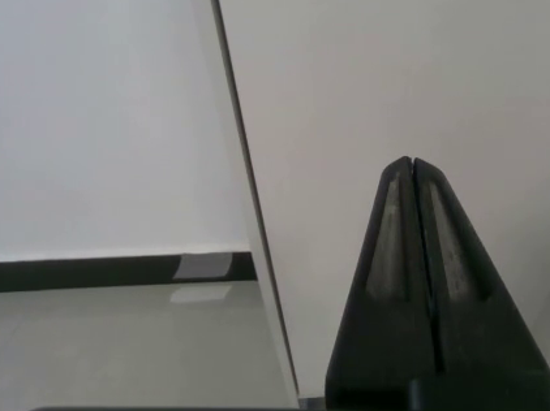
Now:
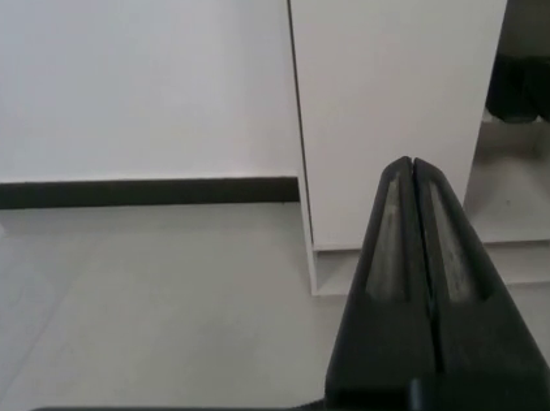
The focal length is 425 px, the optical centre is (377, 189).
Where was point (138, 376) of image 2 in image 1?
out of view
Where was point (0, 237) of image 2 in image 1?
out of view
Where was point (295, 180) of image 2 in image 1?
hidden
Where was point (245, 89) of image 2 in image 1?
[211, 152]
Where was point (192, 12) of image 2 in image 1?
[123, 52]
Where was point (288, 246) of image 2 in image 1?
[277, 356]
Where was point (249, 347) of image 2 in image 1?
out of view
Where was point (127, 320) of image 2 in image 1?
out of view
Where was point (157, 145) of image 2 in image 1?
[96, 223]
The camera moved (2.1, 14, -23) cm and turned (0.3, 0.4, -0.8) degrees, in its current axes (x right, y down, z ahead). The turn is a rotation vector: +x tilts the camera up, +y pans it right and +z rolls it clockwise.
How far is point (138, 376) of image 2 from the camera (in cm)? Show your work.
Match in image 1: out of view, so can't triangulate
Depth by eye: about 67.0 cm
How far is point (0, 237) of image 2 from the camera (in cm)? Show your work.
Match in image 1: out of view, so can't triangulate
Depth by eye: about 85.3 cm
